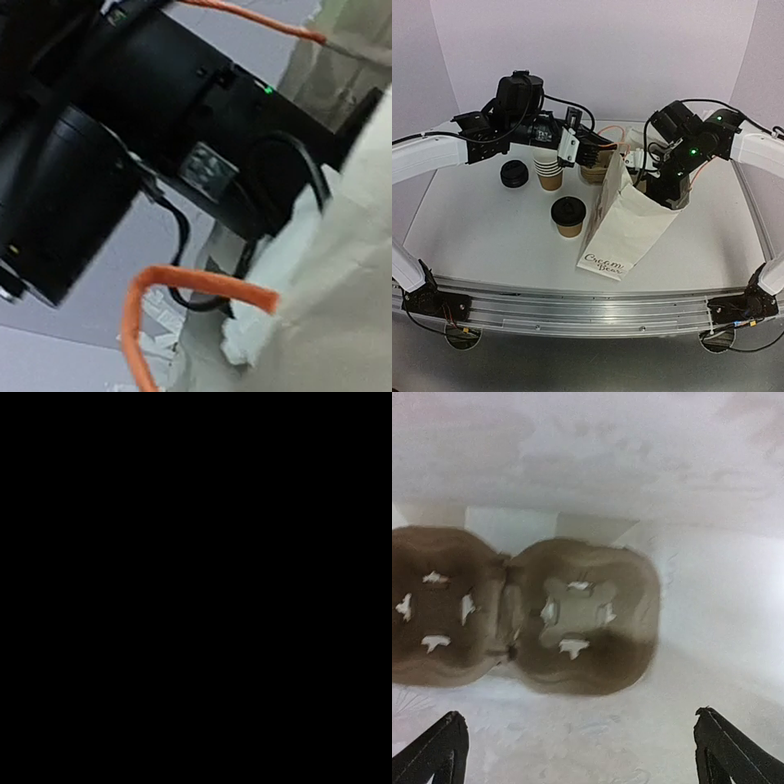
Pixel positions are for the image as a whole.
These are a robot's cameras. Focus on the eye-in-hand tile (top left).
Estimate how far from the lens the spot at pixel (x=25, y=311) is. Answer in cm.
76.9
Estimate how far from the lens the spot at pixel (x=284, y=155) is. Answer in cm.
16.9
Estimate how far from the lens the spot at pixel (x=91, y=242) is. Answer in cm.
15.9
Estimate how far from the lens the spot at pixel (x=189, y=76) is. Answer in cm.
17.1
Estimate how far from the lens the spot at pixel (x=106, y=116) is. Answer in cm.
17.8
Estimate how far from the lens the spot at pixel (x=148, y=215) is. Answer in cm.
70.9
